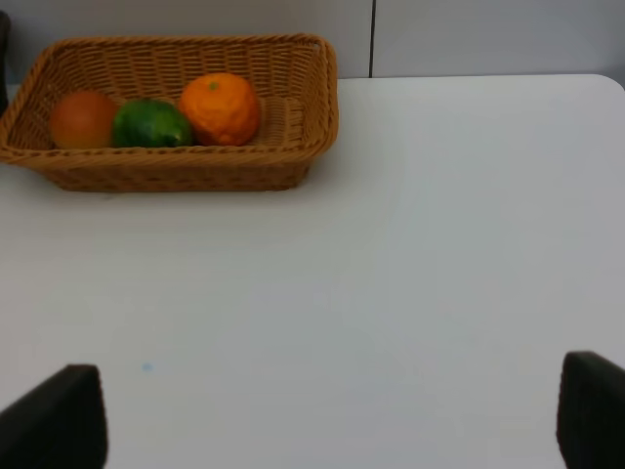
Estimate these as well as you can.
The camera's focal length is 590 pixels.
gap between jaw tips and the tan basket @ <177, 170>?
0.421 metres.

